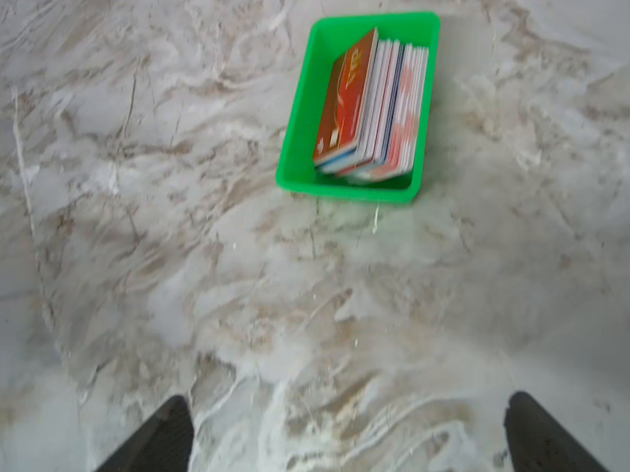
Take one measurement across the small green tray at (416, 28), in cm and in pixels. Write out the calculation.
True span ≈ 9.5 cm
Edge pixels: (295, 94), (429, 110)
Span in the image = √((429 − 295)² + (110 − 94)²) = 135 px
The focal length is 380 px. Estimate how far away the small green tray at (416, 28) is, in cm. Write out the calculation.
Distance = focal length × true span / span in the image = 380 × 9.5 / 135 = 26.7 cm
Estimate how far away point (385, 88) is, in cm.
25.3
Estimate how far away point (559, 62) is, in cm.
26.5
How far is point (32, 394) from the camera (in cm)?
29.3
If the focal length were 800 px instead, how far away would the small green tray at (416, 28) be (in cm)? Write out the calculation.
Distance = focal length × true span / span in the image = 800 × 9.5 / 135 = 56.3 cm
